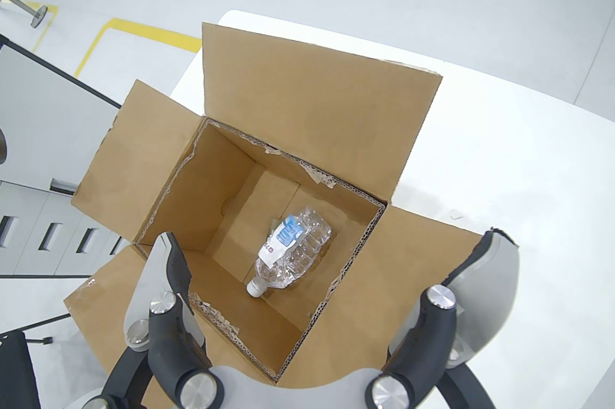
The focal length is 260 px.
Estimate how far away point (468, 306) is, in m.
0.07
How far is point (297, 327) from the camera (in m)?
0.42
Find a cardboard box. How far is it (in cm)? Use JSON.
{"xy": [301, 124], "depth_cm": 29.4}
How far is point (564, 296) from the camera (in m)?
0.32
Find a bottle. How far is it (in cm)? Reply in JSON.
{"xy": [292, 248], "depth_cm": 42.1}
